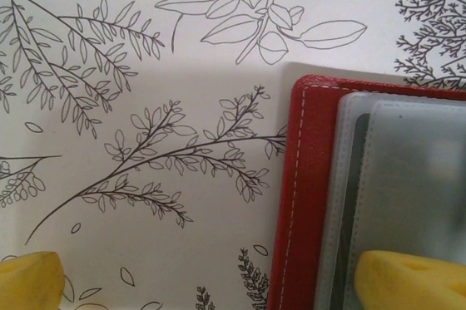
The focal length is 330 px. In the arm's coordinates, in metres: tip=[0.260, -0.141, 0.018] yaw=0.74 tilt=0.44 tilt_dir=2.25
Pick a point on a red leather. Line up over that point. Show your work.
Red leather: at (316, 95)
Where the gripper would land: (222, 255)
Offset right in the image ~ 0.028 m
Offset up in the image ~ 0.048 m
Image right, in the arm's axes = (cos(yaw), sin(yaw)) = (cos(0.74), sin(0.74)) = (0.738, 0.674)
Image up, in the arm's axes = (-sin(yaw), cos(yaw)) = (-0.674, 0.738)
Move = offset right * image right + offset up * image up = 0.028 * (0.738, 0.674) + 0.048 * (-0.674, 0.738) = (-0.012, 0.054) m
Target = tip + move = (0.260, -0.141) + (-0.012, 0.054) = (0.248, -0.087) m
Length of the move = sqrt((-0.012)**2 + 0.054**2) = 0.055 m
Lined up before the move (within 0.02 m)? 0.055 >= 0.02, so no
